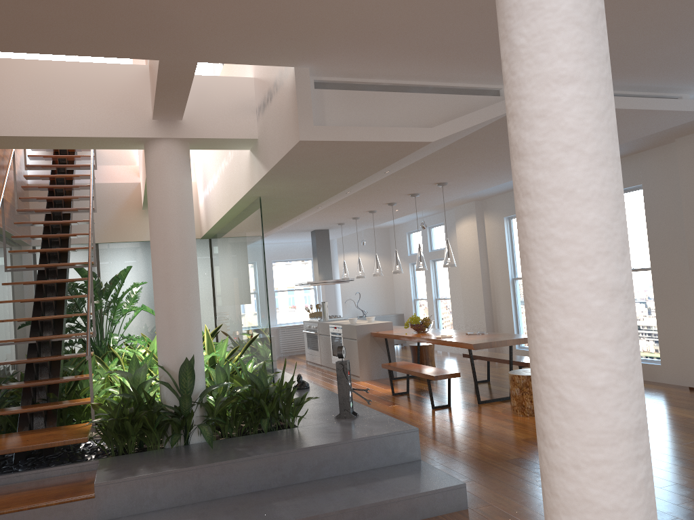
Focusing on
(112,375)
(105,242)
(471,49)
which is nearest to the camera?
(471,49)

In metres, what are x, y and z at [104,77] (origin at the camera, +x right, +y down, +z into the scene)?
(-1.71, -1.29, 4.24)

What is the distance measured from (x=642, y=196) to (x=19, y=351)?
7.73m

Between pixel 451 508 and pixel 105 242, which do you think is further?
pixel 105 242

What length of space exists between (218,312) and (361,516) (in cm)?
534

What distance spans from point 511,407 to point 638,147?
10.7 ft

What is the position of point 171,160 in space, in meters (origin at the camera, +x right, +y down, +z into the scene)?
(-1.28, -0.73, 4.38)

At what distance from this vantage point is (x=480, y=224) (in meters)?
10.3

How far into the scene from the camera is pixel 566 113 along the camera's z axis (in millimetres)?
575

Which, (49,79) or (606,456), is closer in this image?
(606,456)

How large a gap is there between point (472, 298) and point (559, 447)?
10155 millimetres

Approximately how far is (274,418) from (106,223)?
4.90 meters

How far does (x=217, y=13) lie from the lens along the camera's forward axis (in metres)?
2.81

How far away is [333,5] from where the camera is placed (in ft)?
9.25

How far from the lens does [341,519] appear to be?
335 cm

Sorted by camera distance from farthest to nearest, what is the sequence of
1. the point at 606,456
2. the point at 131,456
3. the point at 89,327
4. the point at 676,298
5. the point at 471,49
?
the point at 676,298
the point at 89,327
the point at 131,456
the point at 471,49
the point at 606,456

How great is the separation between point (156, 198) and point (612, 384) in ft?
13.7

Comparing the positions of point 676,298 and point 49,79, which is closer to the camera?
point 49,79

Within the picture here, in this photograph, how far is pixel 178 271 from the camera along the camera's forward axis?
14.2ft

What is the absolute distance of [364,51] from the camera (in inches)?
133

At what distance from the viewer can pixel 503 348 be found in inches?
391

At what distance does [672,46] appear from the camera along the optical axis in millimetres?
3701

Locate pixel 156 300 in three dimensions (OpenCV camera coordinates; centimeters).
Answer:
(-138, 29, 436)
